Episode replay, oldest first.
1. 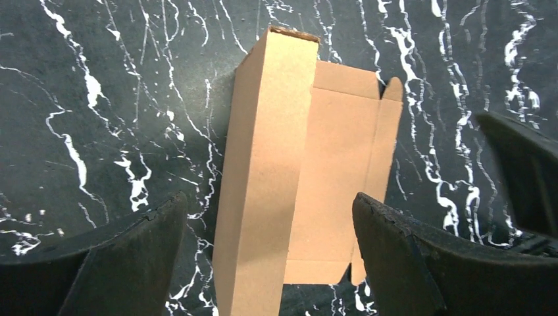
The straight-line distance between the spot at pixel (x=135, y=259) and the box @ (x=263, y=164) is 84 millimeters.
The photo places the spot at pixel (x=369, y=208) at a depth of 123 millimeters.
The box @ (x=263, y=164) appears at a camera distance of 160 millimeters.
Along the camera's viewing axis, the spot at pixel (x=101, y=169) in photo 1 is 260 millimeters out.
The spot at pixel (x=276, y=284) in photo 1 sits 171 millimeters from the camera.
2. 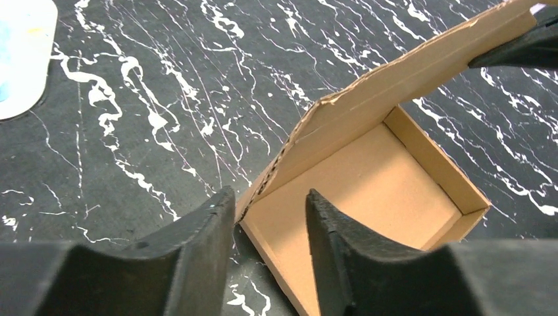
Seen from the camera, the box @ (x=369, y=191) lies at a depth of 280 millimeters.
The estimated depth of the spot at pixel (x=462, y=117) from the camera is 373 millimeters.
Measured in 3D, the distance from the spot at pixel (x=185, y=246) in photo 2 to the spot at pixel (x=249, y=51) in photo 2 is 305 millimeters.
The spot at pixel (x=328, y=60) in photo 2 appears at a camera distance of 362 millimeters.
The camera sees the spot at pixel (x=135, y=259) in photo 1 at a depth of 93 millimeters.
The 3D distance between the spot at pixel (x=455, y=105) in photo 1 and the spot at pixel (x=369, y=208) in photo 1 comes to 301 millimeters.
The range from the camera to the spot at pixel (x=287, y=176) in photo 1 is 164 millimeters.
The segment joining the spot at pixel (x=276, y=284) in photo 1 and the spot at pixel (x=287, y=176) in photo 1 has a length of 67 millimeters.
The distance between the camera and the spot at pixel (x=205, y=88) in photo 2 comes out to 301 millimeters.
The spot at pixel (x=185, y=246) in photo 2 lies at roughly 75 millimeters from the camera.
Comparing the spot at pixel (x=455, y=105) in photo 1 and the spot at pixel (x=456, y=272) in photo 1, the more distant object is the spot at pixel (x=455, y=105) in photo 1.
